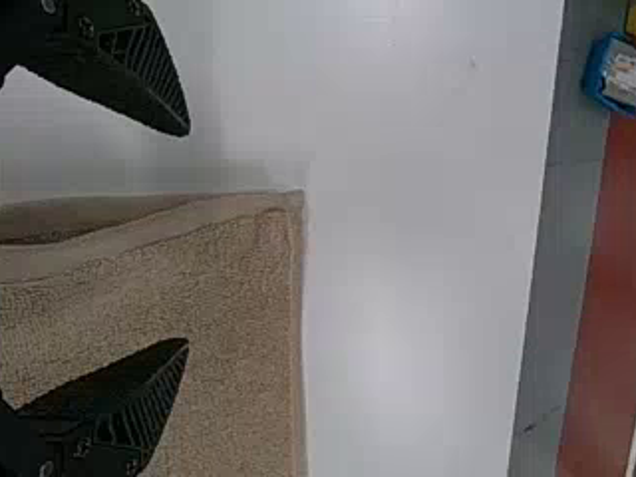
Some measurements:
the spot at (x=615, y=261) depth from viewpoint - 1959 mm
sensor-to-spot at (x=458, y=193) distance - 309 mm
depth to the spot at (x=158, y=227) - 224 mm
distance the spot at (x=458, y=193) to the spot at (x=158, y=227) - 204 mm
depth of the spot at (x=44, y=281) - 205 mm
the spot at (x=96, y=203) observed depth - 217 mm
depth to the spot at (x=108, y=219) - 221 mm
